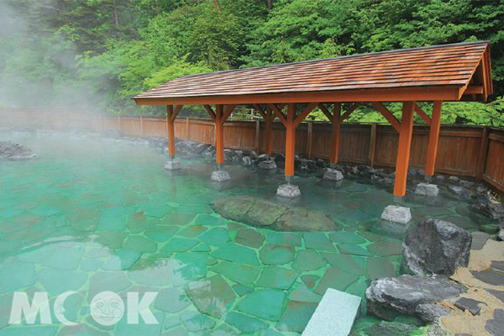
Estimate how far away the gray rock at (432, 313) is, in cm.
322.3
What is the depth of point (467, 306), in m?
3.238
